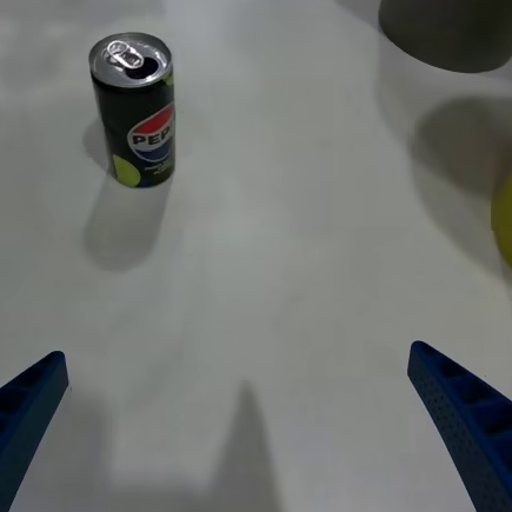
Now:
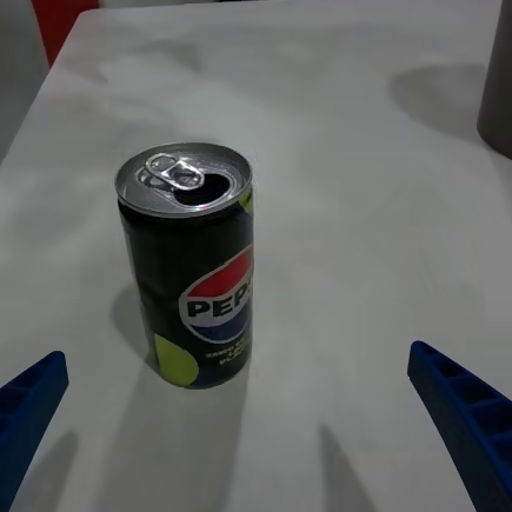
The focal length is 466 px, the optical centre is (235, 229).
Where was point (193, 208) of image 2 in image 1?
[135, 82]
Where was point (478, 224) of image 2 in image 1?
[349, 93]
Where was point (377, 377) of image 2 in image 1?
[250, 188]
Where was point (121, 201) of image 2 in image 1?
[93, 73]
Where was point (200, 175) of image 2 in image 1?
[141, 58]
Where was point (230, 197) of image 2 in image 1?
[157, 75]
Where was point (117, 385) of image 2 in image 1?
[89, 185]
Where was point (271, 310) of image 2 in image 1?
[191, 144]
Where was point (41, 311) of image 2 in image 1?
[33, 136]
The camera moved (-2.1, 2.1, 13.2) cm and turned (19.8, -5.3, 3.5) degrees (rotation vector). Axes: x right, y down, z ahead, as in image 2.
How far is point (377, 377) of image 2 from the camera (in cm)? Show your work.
Same point in image 1: (250, 188)
Lens distortion: small
Corrected for the turn = (250, 188) rotated by (-19.8, 5.3, -3.5) degrees = (297, 350)
Shift in x = 297 - 377 = -80 px
Pixels from centre = 297 - 235 = 62 px
Depth = (focal length × move right - pixels from centre × move ahead) / shift = (466 × (-2.1) - 62 × 13.2) / (-80) = (-978.6 - 818.4) / (-80) = -1797 / (-80) = 22.5 cm
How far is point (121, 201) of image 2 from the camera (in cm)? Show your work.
Same point in image 1: (93, 73)
Lens distortion: small
Corrected for the turn = (93, 73) rotated by (-19.8, 5.3, -3.5) degrees = (141, 248)
Shift in y = 248 - 201 = 47 px
Pixels from centre = 248 - 229 = 19 px
Depth = (focal length × move down - pixels from centre × move ahead) / shift = (466 × 2.1 - 19 × 13.2) / 47 = (978.6 - 250.8) / 47 = 727.8 / 47 = 15.5 cm
